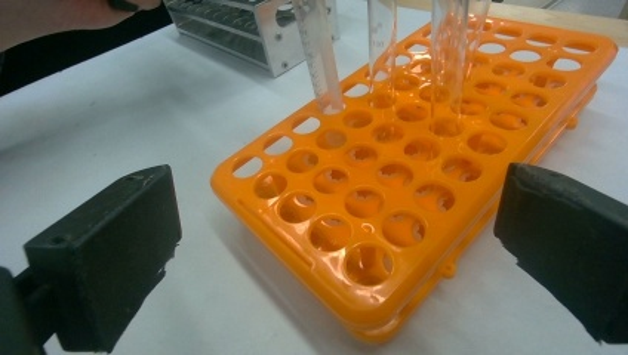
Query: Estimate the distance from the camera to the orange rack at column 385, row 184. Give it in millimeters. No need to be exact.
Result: Close to 160 mm.
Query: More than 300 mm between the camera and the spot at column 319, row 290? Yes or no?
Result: No
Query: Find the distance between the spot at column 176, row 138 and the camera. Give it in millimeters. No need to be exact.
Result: Looks like 299 mm.
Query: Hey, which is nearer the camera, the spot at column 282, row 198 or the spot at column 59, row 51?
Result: The spot at column 282, row 198 is closer.
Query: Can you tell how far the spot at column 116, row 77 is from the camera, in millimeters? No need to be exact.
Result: I'd estimate 414 mm.
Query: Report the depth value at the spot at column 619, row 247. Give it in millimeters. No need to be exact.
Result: The depth is 61 mm.
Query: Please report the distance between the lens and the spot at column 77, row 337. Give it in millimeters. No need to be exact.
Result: Close to 61 mm.
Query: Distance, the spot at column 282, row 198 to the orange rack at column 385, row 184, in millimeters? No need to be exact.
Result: I'd say 52 mm.
